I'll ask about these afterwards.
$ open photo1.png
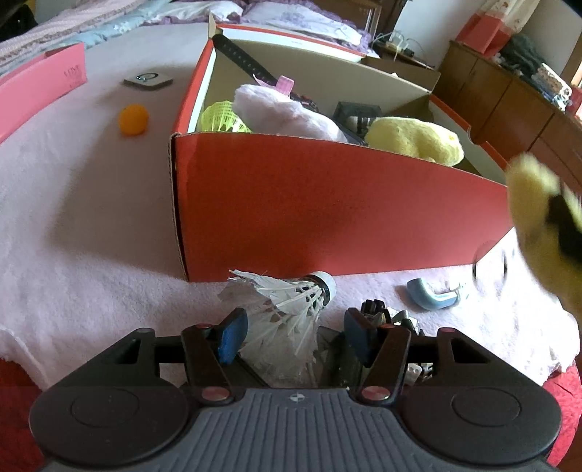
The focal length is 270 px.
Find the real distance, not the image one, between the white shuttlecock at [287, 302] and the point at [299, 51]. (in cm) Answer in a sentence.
Going straight from the white shuttlecock at [287, 302] to the point at [299, 51] covers 29.4 centimeters.
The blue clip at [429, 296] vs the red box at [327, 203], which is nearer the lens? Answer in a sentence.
Between the blue clip at [429, 296] and the red box at [327, 203], the one closer to the camera is the red box.
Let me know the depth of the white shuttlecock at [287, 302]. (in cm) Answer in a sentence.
The white shuttlecock at [287, 302] lies at roughly 15.3 centimeters from the camera.
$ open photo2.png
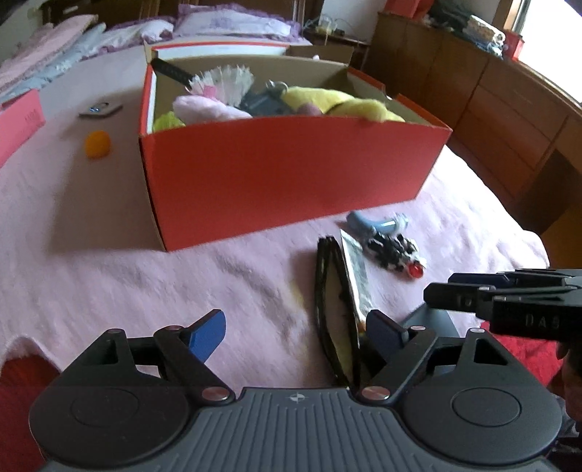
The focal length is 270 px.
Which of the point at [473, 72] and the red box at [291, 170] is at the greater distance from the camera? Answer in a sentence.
Depth comparison of the point at [473, 72] and the red box at [291, 170]: the farther is the point at [473, 72].
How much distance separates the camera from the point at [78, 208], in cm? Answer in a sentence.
The distance from the camera to the point at [78, 208] is 23.7 centimeters.
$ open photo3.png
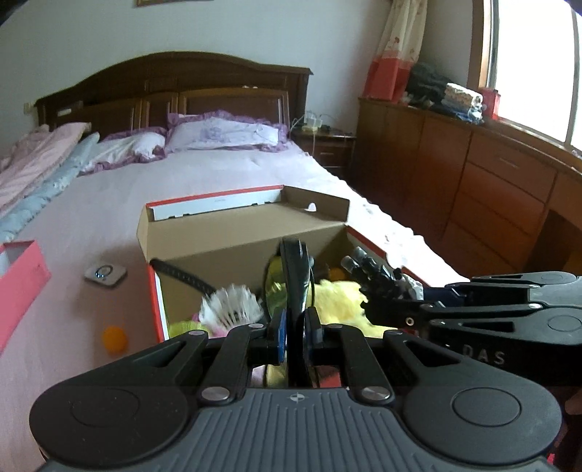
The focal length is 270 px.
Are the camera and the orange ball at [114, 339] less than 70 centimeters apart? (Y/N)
Y
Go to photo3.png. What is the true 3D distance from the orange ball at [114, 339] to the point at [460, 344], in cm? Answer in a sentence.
Going straight from the orange ball at [114, 339] to the point at [460, 344] covers 40.7 centimeters.
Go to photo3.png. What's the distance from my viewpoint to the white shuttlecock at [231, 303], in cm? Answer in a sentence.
The estimated depth of the white shuttlecock at [231, 303] from the camera is 28.8 centimeters.
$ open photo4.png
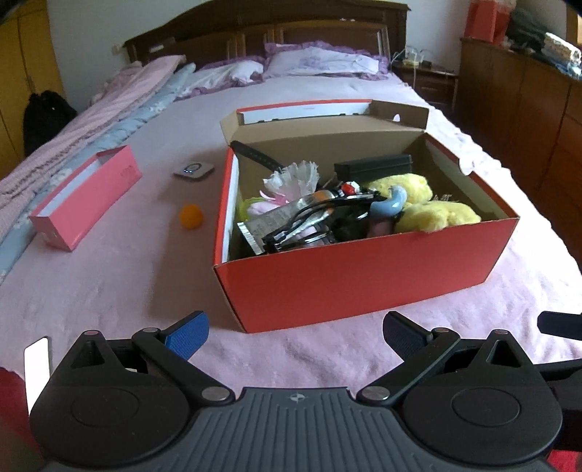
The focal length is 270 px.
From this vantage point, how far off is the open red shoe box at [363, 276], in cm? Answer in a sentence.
Along the camera's viewing axis, the open red shoe box at [363, 276] is 25.4 centimeters out.
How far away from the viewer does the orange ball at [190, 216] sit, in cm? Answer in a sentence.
The orange ball at [190, 216] lies at roughly 41.9 centimeters from the camera.
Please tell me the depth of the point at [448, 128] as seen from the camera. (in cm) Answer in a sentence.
Seen from the camera, the point at [448, 128] lies at a depth of 72.6 centimeters.
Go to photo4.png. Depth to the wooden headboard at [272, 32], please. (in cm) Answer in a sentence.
As far as I can tell, the wooden headboard at [272, 32] is 140.1 centimeters from the camera.
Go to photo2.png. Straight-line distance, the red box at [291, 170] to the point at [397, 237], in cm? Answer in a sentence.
The Euclidean distance from the red box at [291, 170] to the point at [397, 237] measures 14.0 centimeters.
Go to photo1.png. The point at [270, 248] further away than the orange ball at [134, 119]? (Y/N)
N
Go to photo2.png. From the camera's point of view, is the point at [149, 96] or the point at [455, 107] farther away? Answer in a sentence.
Of the pair the point at [455, 107] and the point at [149, 96], the one farther out is the point at [455, 107].
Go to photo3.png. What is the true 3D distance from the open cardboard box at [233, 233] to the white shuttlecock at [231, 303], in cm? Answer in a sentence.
As the crow flies, the open cardboard box at [233, 233] to the white shuttlecock at [231, 303] is 17.4 centimeters.
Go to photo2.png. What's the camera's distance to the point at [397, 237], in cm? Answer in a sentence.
The point at [397, 237] appears at a camera distance of 28.5 centimeters.
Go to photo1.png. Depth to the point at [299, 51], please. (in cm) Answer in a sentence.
The camera sees the point at [299, 51] at a depth of 26.6 centimeters.
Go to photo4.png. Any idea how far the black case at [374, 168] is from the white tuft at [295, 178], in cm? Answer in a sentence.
In the real scene, the black case at [374, 168] and the white tuft at [295, 178] are separated by 10.2 centimeters, point to point.
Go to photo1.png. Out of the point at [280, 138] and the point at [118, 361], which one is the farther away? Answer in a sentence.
For the point at [280, 138] versus the point at [118, 361], the deeper object is the point at [280, 138].
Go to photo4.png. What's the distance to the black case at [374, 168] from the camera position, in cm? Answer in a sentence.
The range from the camera to the black case at [374, 168] is 32.3 centimeters.
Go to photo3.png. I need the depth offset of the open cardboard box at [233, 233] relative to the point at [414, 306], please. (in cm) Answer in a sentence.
Along the optical axis, the open cardboard box at [233, 233] is offset behind the point at [414, 306] by 27.9 centimeters.
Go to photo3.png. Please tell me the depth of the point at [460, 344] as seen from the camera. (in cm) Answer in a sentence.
The estimated depth of the point at [460, 344] from the camera is 10.3 centimeters.
